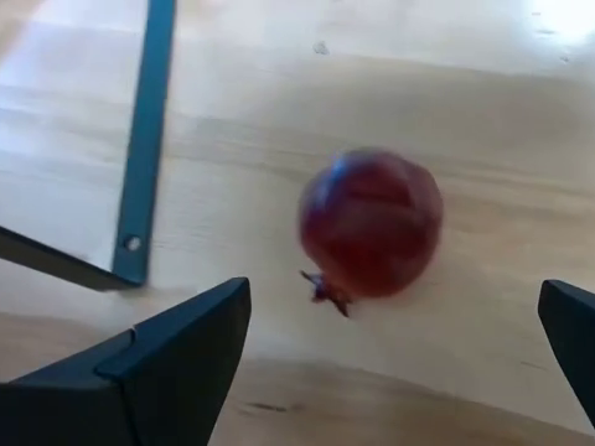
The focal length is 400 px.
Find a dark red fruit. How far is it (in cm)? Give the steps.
Location: (371, 200)
Edge pixels: (337, 158), (397, 292)
Size in the image = √((397 − 337)² + (292 − 158)²) = 147 px
True size ≈ 4.6 cm
Distance = focal length × true size ÷ size in the image = 400 × 4.6 ÷ 147 = 12.5 cm
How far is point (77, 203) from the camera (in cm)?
18.2
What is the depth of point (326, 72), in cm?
19.0
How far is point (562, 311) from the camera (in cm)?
9.3
